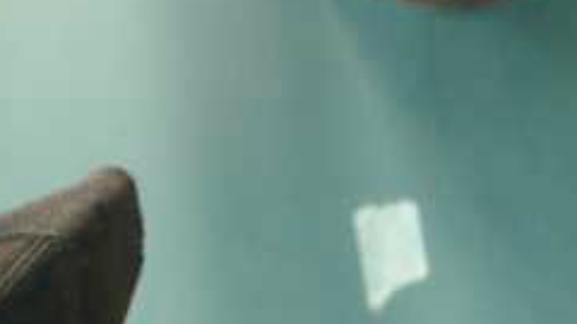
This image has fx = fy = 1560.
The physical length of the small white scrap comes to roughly 1.7 centimeters.
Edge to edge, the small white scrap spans 1.2 centimeters.
